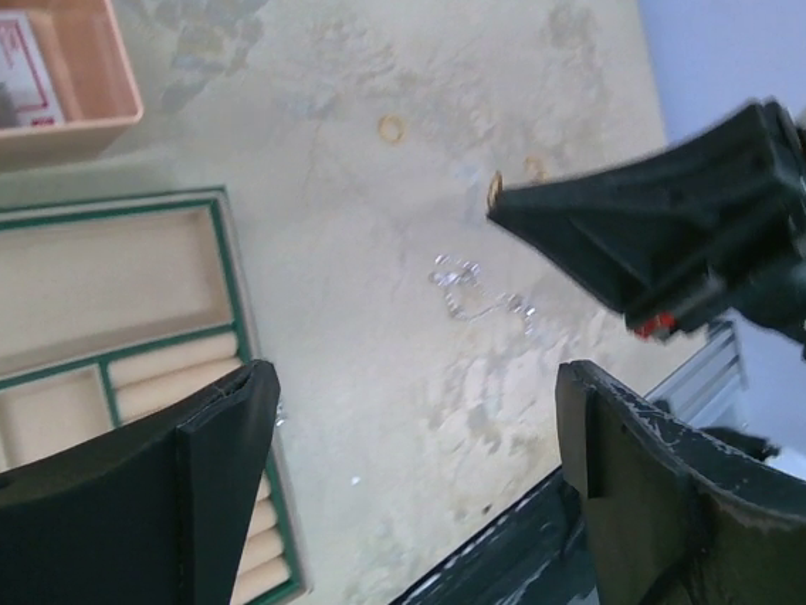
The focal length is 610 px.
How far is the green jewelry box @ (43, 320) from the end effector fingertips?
0.222 m
